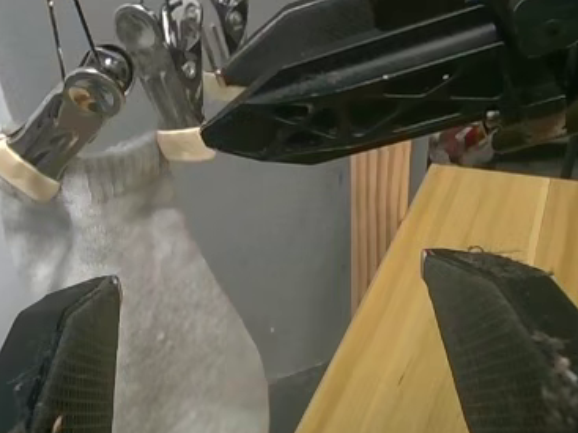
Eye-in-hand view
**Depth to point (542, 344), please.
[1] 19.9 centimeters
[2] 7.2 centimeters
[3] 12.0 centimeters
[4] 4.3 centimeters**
[2]

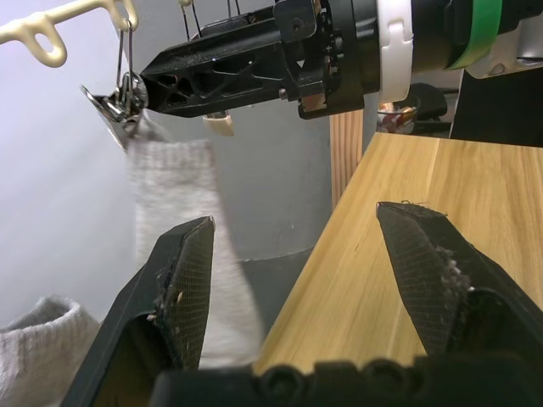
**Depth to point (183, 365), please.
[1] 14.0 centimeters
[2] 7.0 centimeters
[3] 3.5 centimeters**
[2]

